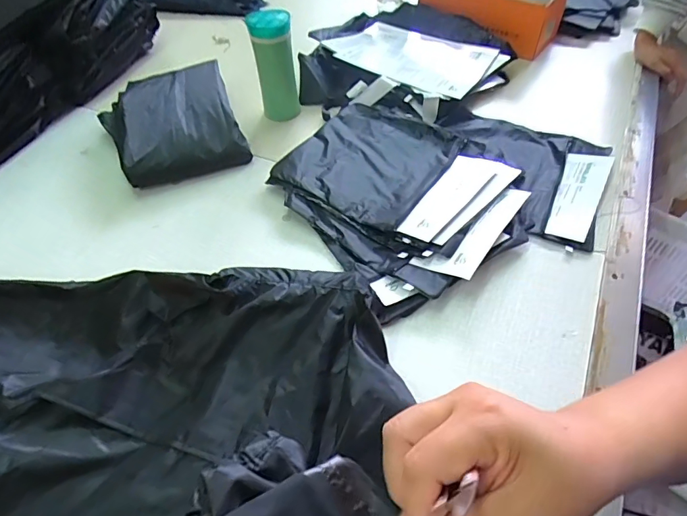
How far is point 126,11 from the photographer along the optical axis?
100.4 cm

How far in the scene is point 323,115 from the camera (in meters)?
0.894

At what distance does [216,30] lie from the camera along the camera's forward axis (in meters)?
1.135

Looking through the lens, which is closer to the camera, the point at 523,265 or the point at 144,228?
the point at 523,265

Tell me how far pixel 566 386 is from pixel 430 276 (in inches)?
8.17

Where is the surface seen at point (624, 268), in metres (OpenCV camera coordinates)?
(0.394, 0.014, 0.643)

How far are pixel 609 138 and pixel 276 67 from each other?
3.102 feet

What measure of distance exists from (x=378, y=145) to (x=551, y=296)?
1.272 feet

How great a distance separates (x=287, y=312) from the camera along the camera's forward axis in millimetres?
555

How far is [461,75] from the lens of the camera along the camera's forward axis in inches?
45.99

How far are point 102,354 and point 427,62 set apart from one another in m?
0.981

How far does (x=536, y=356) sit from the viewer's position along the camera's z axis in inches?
22.01

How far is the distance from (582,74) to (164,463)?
1263mm

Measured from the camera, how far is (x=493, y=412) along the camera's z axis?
20.9cm

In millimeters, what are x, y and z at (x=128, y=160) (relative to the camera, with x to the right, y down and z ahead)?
(-362, -164, 772)

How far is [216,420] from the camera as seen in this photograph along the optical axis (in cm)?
50.3

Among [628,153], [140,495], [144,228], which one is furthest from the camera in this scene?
[628,153]

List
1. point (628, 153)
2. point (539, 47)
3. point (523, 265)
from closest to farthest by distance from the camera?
1. point (523, 265)
2. point (628, 153)
3. point (539, 47)

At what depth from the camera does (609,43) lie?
1163mm

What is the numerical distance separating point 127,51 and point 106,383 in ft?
2.742

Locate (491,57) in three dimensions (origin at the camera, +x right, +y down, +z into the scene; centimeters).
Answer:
(34.9, -47.1, 107.5)

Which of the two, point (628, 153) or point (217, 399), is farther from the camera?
point (628, 153)

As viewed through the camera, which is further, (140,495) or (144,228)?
(144,228)
